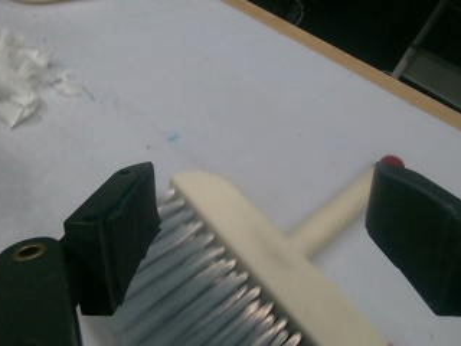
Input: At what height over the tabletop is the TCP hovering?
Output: 3.4 in
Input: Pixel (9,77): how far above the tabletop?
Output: 0.7 in
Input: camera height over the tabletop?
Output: 6.7 in
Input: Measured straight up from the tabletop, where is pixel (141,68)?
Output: 0.0 in
